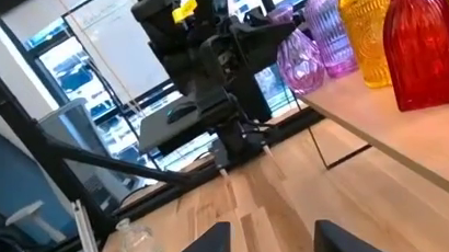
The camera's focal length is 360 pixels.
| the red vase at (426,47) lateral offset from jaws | Right: 0.13 metres. |
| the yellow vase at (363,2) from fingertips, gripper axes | Right: 0.11 metres, up: 0.09 metres and forward: 0.28 metres. |
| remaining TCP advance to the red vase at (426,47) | 0.19 metres. |
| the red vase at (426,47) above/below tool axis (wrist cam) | Up: 0.05 metres. |
